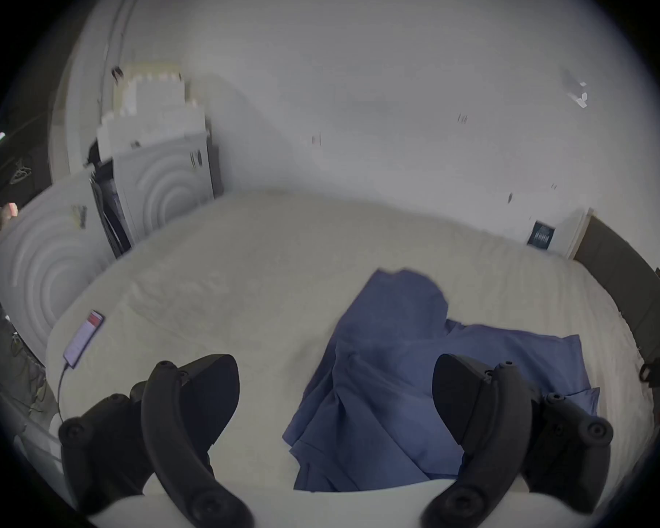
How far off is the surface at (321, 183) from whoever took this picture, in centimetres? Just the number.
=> 98
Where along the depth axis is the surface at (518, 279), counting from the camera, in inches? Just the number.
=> 18
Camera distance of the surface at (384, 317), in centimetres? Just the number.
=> 35
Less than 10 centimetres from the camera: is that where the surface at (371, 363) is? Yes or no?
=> No.
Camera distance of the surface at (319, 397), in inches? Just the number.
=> 9
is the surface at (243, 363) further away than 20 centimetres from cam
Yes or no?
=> Yes.
